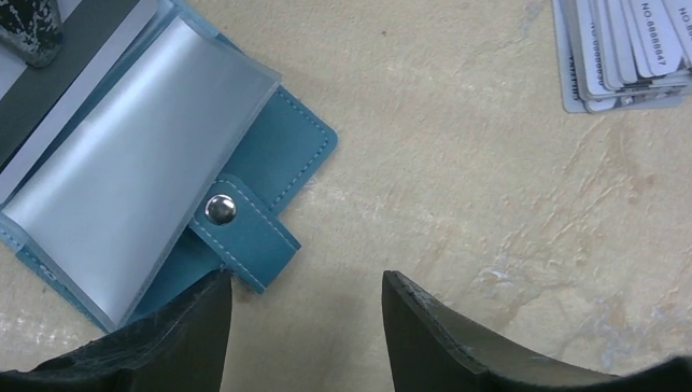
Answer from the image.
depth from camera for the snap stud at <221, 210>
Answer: 14.2 centimetres.
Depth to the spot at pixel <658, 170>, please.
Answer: 20.0 centimetres.
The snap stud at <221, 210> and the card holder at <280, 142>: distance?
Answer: 3.5 centimetres.
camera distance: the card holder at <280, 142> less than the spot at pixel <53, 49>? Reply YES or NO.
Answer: NO.
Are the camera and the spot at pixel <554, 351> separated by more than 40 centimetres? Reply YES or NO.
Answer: NO.
